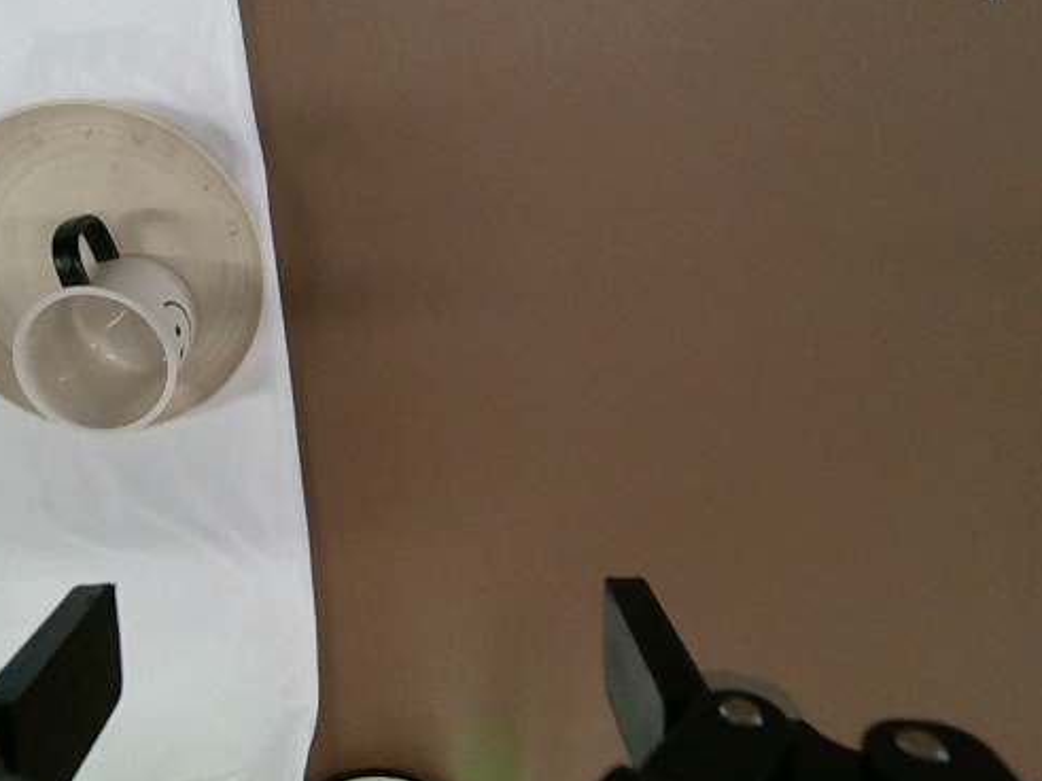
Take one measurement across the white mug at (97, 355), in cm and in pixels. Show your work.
Real span ≈ 11.2 cm
Edges: (71, 424), (135, 258)
Span in the image = √((135 - 71)² + (424 - 258)²) = 178 px
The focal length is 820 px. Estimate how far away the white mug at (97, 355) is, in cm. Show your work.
Depth = focal length × real span / span in the image = 820 × 11.2 / 178 = 51.6 cm
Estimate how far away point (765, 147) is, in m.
0.545
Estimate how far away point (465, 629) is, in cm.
65.6
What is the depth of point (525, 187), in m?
0.552
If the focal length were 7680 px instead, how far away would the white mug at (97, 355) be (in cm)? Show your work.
Depth = focal length × real span / span in the image = 7680 × 11.2 / 178 = 483.2 cm
